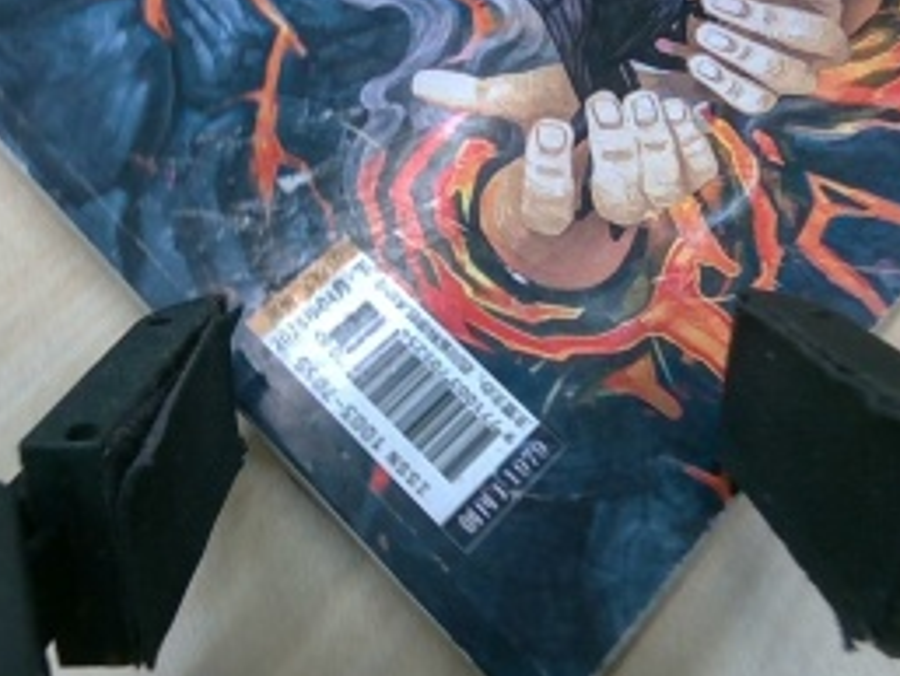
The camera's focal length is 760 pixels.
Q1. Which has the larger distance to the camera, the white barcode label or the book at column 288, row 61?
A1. the book

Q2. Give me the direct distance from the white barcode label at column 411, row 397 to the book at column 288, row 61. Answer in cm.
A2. 6 centimetres

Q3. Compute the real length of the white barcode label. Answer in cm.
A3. 3 centimetres

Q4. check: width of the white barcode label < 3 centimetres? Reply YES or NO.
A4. YES

